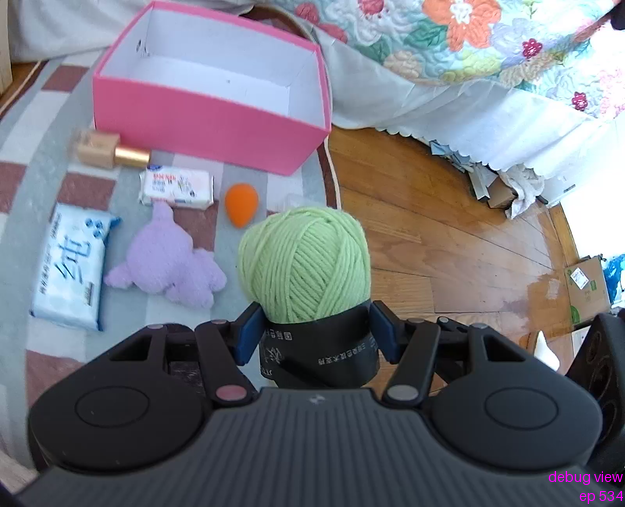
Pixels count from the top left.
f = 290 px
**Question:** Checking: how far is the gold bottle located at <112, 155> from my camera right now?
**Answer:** Its depth is about 0.260 m.

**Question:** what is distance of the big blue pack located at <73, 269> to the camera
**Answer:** 0.206 m.

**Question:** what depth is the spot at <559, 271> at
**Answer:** I'd estimate 1.243 m.

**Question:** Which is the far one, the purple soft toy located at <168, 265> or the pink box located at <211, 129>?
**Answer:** The pink box lies farther out.

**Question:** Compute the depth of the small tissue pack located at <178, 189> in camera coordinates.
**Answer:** Roughly 0.297 m from the viewpoint.

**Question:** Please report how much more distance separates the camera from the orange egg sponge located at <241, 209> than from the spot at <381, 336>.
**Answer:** The orange egg sponge located at <241, 209> is farther by 0.209 m.

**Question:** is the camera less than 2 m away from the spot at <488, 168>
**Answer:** yep

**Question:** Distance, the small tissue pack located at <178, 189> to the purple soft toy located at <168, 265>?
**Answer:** About 0.096 m.

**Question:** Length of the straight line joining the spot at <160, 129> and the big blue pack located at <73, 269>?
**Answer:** I'd say 0.185 m.

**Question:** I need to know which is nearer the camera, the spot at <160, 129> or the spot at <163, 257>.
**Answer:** The spot at <163, 257>, it seems.

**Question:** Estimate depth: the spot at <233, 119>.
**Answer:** Around 0.294 m.

